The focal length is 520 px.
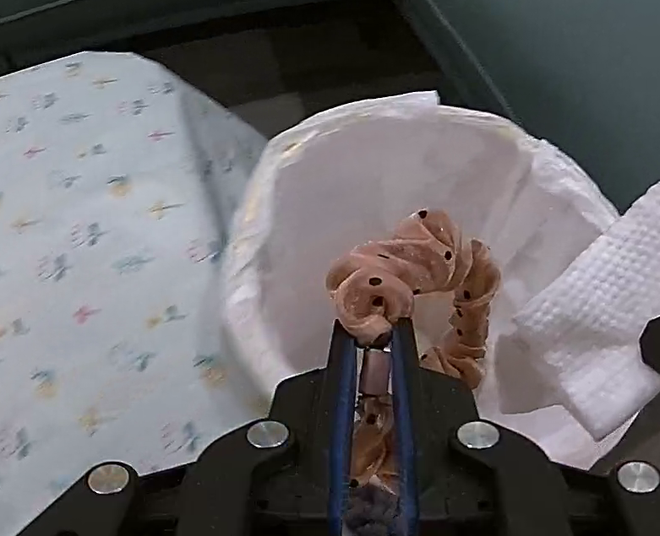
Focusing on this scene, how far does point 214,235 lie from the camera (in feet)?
1.02

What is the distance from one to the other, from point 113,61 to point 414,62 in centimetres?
82.3

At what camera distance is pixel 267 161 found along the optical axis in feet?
0.97

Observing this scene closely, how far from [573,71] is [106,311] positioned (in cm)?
53.0

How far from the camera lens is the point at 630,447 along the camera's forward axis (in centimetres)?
70.5

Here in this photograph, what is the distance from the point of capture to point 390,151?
363 mm

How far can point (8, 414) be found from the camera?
0.24 metres

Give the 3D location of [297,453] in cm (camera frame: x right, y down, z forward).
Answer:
(-0.6, 3.1, 8.3)

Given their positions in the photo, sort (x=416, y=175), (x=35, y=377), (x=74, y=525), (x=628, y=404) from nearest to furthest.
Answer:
(x=74, y=525) → (x=628, y=404) → (x=35, y=377) → (x=416, y=175)

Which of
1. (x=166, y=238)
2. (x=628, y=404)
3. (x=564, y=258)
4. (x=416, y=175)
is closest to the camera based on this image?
(x=628, y=404)

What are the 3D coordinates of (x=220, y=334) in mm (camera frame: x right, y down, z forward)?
(-60, 37, 280)

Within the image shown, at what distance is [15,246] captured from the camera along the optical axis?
292mm

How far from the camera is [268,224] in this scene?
28.2cm

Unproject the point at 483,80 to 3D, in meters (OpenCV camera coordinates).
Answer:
(0.196, -0.238, 0.615)

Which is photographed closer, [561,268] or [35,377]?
[35,377]

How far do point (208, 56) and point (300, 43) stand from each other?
203 mm

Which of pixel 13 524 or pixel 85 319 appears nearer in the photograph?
pixel 13 524

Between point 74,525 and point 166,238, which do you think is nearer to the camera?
point 74,525

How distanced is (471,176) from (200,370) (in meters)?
0.24

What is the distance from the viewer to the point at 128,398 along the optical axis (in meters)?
0.26

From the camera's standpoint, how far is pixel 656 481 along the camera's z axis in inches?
2.53

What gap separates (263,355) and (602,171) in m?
0.43

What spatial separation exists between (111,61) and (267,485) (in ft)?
1.30
